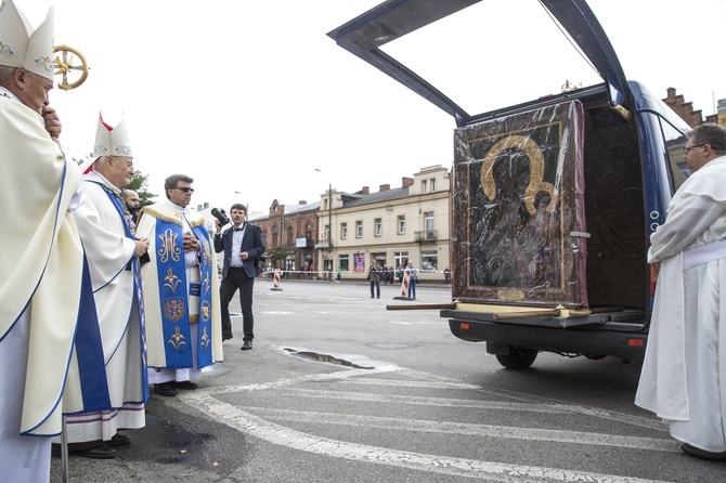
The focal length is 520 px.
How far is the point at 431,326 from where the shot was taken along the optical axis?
1068 cm

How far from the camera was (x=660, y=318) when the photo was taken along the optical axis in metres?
3.44

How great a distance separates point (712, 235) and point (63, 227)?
3646 mm

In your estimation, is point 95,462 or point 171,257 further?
point 171,257

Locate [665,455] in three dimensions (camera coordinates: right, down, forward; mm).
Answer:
(1847, 1305, 3180)

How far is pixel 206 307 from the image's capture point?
4.81 m

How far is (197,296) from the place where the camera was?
4.83m

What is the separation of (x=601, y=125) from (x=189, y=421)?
4902mm

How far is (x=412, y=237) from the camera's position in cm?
4853

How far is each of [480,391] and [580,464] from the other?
187cm

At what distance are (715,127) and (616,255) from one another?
8.02 ft

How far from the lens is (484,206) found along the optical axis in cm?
529

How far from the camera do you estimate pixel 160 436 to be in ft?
11.3

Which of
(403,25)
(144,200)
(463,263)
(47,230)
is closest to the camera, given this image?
(47,230)

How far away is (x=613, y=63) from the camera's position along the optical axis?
4148 mm

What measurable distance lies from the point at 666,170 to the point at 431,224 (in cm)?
4287

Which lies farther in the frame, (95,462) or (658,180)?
(658,180)

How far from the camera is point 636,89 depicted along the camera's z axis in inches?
174

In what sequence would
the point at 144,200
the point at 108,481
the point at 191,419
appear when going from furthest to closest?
1. the point at 144,200
2. the point at 191,419
3. the point at 108,481

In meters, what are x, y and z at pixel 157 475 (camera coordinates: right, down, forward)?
(-1.11, 1.26, 2.81)

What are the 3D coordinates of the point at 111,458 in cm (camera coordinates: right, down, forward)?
(-148, 128, 306)

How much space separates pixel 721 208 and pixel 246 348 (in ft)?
18.6

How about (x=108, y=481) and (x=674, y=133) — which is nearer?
(x=108, y=481)
